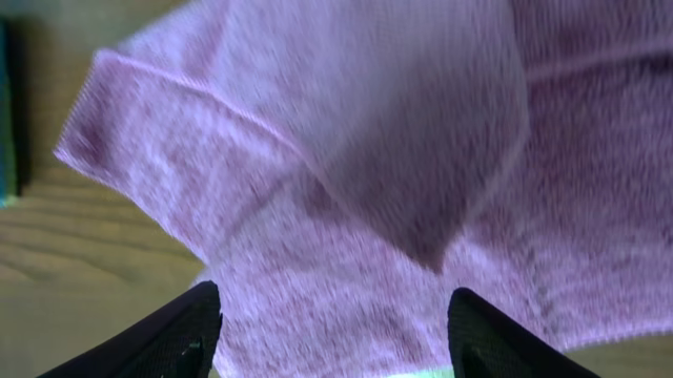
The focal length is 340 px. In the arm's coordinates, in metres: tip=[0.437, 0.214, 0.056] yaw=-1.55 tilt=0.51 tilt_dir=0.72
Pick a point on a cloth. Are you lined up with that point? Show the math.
Cloth: pixel (386, 152)
Where the gripper would land: (376, 263)
Gap right in the image ≈ 0.005 m
Gap up in the image ≈ 0.046 m
Image right, in the arm's axes = (cos(yaw), sin(yaw)) = (cos(-1.55), sin(-1.55)) = (0.021, -1.000)
Image up, in the arm's axes = (-sin(yaw), cos(yaw)) = (1.000, 0.021)
Move = gap right · image right + gap up · image up = 0.005 · (0.021, -1.000) + 0.046 · (1.000, 0.021) = (0.046, -0.004) m
New position = tip + move = (0.437, 0.214) + (0.046, -0.004) = (0.483, 0.210) m
Distance to move = √(0.046² + (-0.004)²) = 0.046 m
Lined up (within 0.02 m)? 0.046 ≥ 0.02, so no
